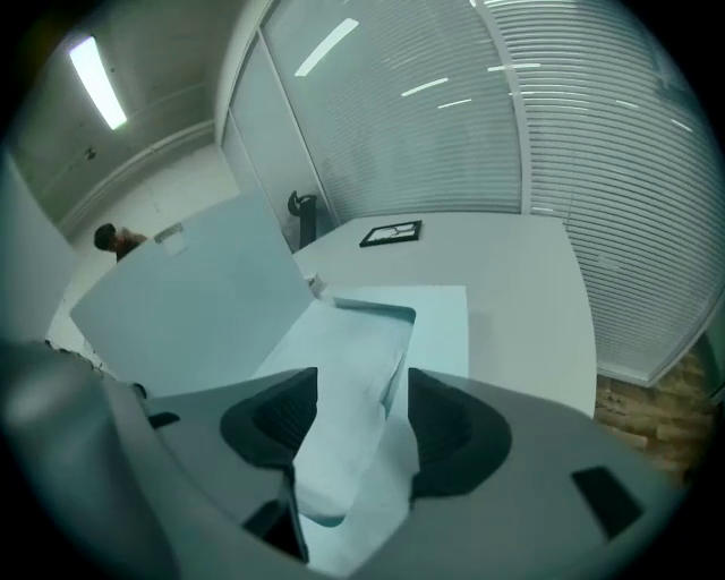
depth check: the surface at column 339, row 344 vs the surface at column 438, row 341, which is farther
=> The surface at column 339, row 344
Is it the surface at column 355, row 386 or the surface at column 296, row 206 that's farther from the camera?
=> The surface at column 296, row 206
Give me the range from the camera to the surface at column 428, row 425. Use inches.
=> 2.6 inches
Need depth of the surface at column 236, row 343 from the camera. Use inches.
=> 9.3 inches
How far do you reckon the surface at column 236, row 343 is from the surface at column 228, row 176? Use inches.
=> 128.9 inches
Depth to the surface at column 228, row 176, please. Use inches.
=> 81.2 inches
